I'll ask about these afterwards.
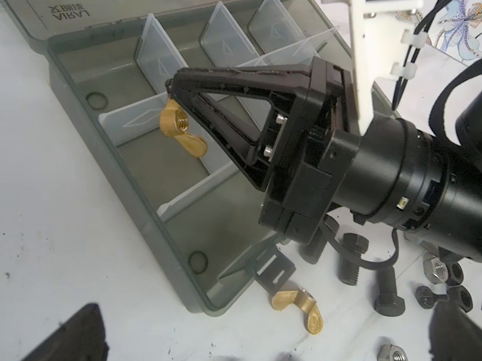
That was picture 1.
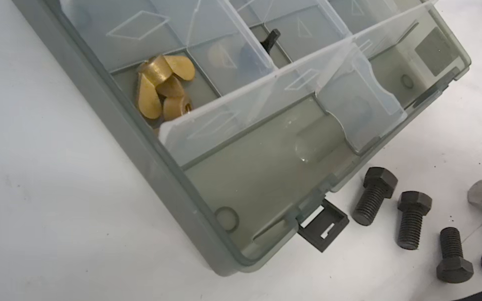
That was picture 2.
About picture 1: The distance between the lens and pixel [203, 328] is 250 mm.
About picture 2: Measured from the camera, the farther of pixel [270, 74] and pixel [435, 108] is pixel [435, 108].
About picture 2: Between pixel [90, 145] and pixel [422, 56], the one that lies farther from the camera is pixel [422, 56].
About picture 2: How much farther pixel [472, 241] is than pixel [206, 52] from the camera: 36 mm.
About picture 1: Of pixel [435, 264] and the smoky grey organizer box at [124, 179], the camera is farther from pixel [435, 264].
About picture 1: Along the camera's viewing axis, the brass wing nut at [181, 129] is 213 mm out.
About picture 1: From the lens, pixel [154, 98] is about 226 mm away.
